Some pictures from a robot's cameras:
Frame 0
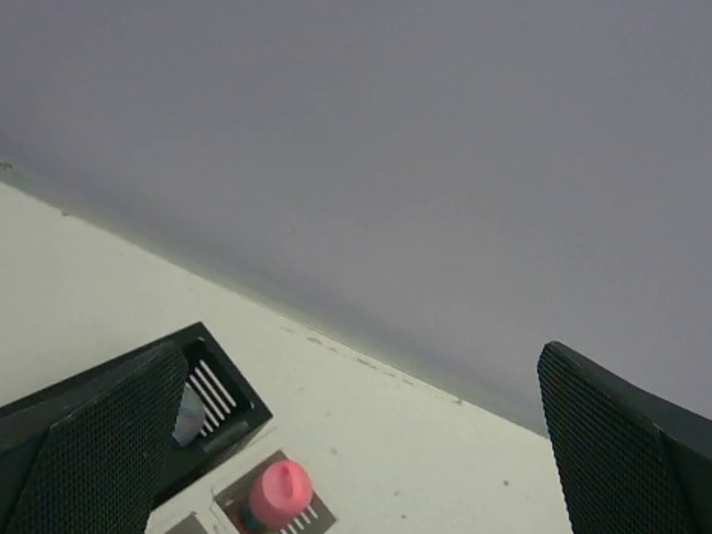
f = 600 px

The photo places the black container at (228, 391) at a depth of 0.513 metres.
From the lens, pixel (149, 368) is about 0.133 metres away.
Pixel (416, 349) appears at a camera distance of 0.842 metres.
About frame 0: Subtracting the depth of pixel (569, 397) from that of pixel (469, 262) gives 0.604 metres.
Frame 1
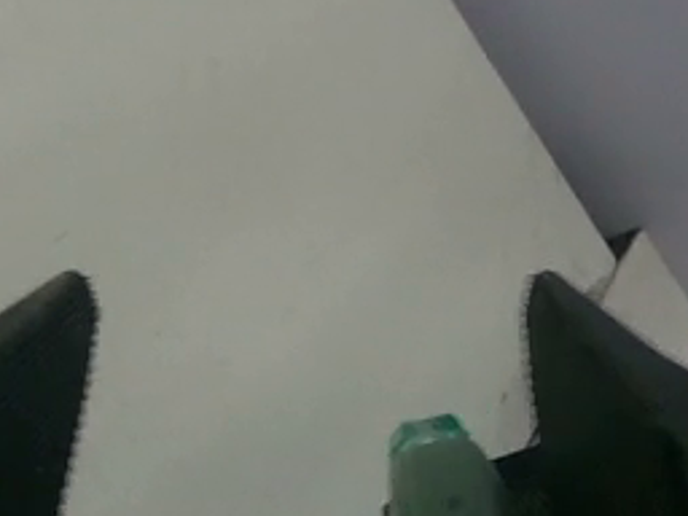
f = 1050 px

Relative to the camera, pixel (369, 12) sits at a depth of 0.676 metres.
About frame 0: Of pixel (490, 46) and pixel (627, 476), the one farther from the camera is pixel (490, 46).
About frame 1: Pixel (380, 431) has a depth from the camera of 0.568 metres.
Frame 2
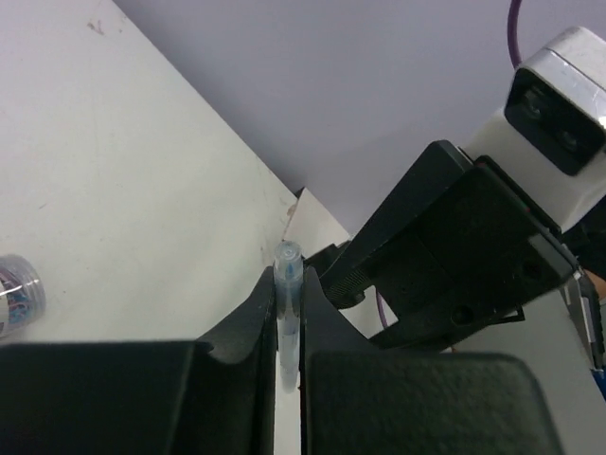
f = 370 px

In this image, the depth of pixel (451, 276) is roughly 0.176 metres.
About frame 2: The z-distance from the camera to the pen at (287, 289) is 0.112 metres.
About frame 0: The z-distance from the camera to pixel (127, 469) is 0.120 metres.
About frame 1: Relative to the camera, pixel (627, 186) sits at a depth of 0.811 metres.
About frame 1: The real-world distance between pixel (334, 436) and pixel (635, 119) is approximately 0.378 metres.
